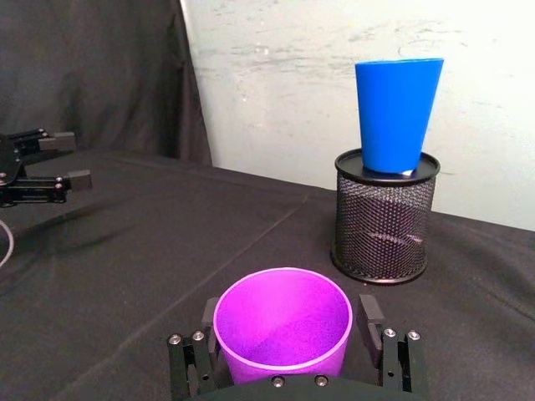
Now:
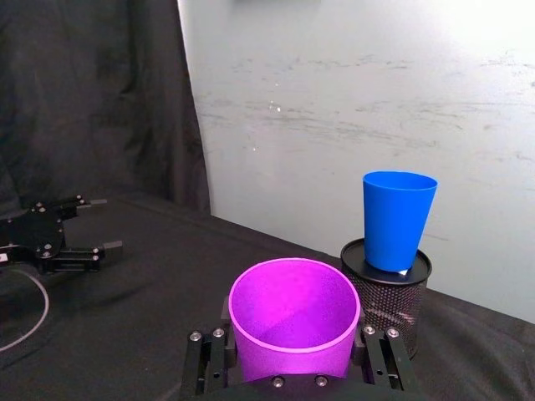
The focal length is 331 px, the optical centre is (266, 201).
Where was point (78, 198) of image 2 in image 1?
[41, 131]
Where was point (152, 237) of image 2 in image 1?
[137, 187]
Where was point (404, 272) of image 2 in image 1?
[408, 173]
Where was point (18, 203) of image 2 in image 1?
out of view
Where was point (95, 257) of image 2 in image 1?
[58, 185]
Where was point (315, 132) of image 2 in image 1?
[307, 72]
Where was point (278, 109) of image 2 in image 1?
[266, 51]
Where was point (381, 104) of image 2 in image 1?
[376, 29]
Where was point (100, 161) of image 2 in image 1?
[80, 119]
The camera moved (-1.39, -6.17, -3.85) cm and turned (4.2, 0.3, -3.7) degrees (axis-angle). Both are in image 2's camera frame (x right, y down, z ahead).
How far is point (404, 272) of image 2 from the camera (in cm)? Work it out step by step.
Match in image 1: (408, 173)
Lens distortion: small
Without the rotation = (408, 173) rotated by (-4.2, -0.3, 3.7) degrees = (406, 206)
Parallax in y = 206 − 272 = -66 px
Pixels from centre = 206 − 201 = 5 px
Depth = (focal length × move down − pixels from centre × move ahead) ÷ parallax = (331 × (-6.17) − 5 × (-3.85)) ÷ (-66) = (-2042.27 − (-19.25)) ÷ (-66) = -2023.02 ÷ (-66) = 30.7 cm
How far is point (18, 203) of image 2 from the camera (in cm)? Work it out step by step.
Match in image 1: out of view, so can't triangulate
Depth ≈ 71.1 cm
